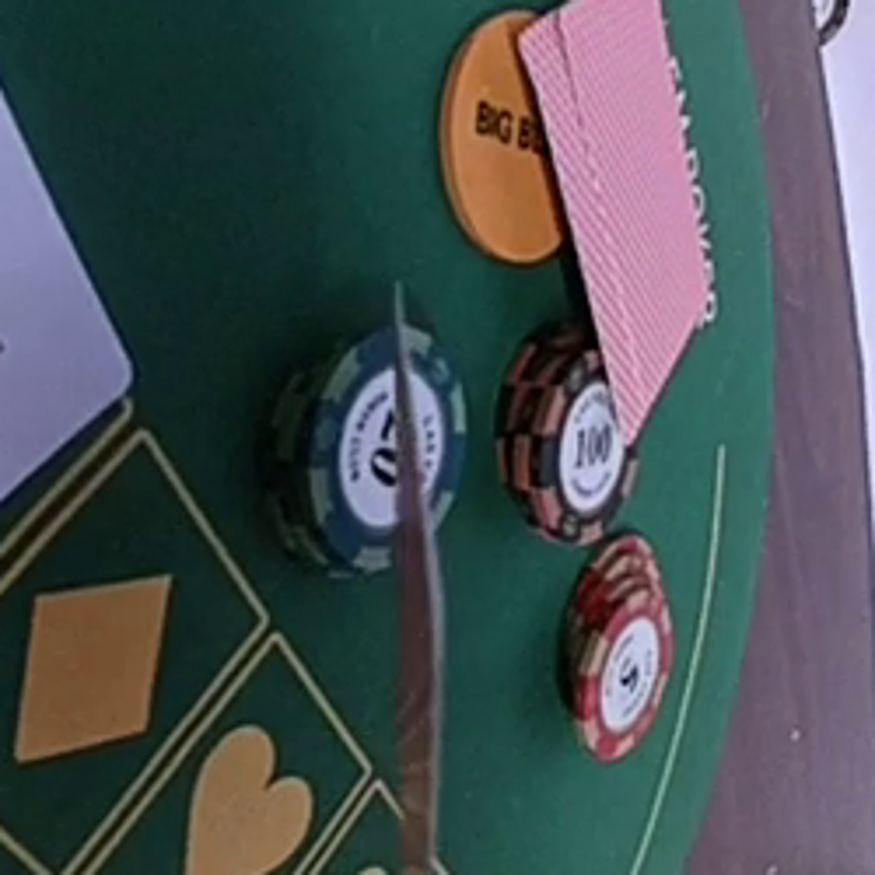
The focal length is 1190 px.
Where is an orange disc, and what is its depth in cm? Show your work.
Location: (502, 187)
Edges: (478, 30), (512, 259)
Size in the image = sqrt((512 - 478)^2 + (259 - 30)^2) = 232 px
Real size: about 4.4 cm
Distance from the camera = focal length * real size / size in the image = 1190 * 4.4 / 232 = 22.6 cm
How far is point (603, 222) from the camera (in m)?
0.239
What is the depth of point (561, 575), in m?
0.257
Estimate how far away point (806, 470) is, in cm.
39.1
